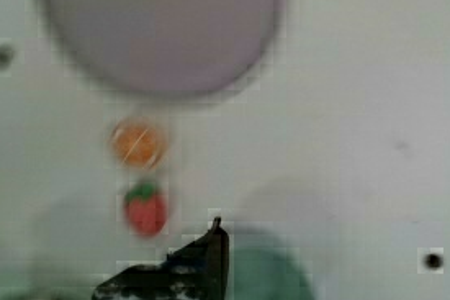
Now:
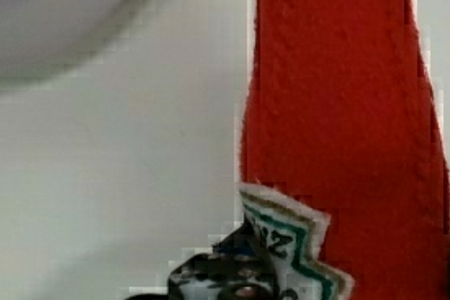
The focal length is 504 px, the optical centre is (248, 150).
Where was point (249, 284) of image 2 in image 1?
on the gripper
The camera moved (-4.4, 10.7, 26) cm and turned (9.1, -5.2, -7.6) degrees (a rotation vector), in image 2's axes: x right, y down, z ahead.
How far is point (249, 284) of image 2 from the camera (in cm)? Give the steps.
In image 1: it moves with the camera, so can't triangulate
Estimated depth ~ 11.3 cm
